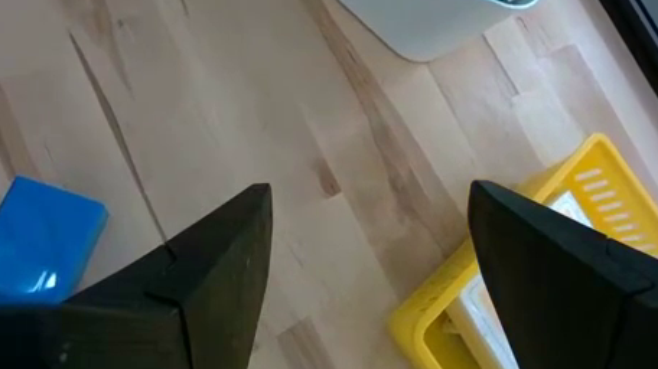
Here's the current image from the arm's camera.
1. Forward distance along the gripper's axis, fingertips to the blue block seen at (26, 265)? Give it in mm.
~36 mm.
2. Is the small yellow basket seen at (593, 175) to the gripper's left or to its right?
Right.
3. How far should I advance the hand so its fingertips are level with the small yellow basket seen at (593, 175)? Give it in mm.
~133 mm.
4. Am I supposed to move up or down in my camera frame to point at the blue block seen at (26, 265)?
Down.
5. Would you need to slide right to line up with the blue block seen at (26, 265)? Return a boolean.
False
